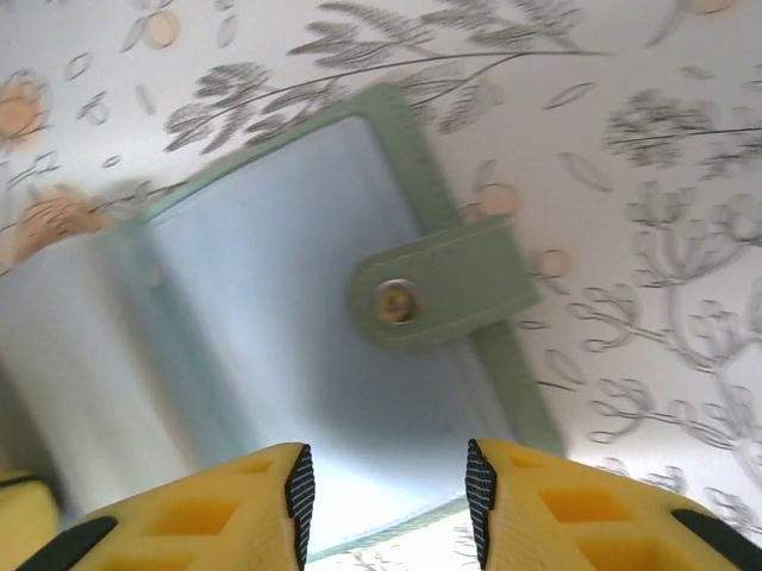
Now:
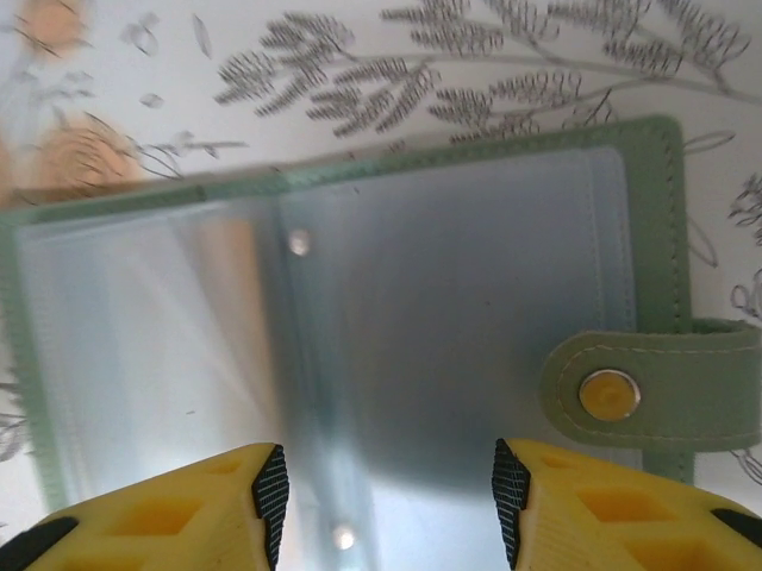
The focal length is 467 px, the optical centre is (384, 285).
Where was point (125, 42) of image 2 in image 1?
[80, 118]
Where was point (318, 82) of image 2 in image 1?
[249, 115]
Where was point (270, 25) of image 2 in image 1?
[205, 80]
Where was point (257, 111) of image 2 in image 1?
[201, 151]
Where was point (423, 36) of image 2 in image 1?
[329, 61]
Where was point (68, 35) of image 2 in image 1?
[34, 124]
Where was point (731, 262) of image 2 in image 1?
[624, 187]
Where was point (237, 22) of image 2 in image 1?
[174, 82]
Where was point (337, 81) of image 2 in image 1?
[265, 111]
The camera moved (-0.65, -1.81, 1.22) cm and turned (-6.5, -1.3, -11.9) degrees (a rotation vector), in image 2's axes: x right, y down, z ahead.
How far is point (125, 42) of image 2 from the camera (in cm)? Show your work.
Same point in image 1: (80, 118)
Lens distortion: small
Corrected for the turn = (80, 118) rotated by (6.5, 1.3, 11.9) degrees = (126, -3)
Disparity in y = -3 - 42 = -45 px
Pixels from centre = -3 - 285 = -288 px
Depth = (focal length * move down - pixels from centre * move ahead) / disparity = (467 * (-1.81) - (-288) * 1.22) / (-45) = (-845.27 - (-351.36)) / (-45) = -493.91 / (-45) = 11.0 cm
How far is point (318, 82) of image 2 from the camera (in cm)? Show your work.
Same point in image 1: (249, 115)
Lens distortion: small
Corrected for the turn = (249, 115) rotated by (6.5, 1.3, 11.9) degrees = (299, 29)
Disparity in y = 29 - 82 = -53 px
Pixels from centre = 29 - 285 = -256 px
Depth = (focal length * move down - pixels from centre * move ahead) / disparity = (467 * (-1.81) - (-256) * 1.22) / (-53) = (-845.27 - (-312.32)) / (-53) = -532.95 / (-53) = 10.1 cm
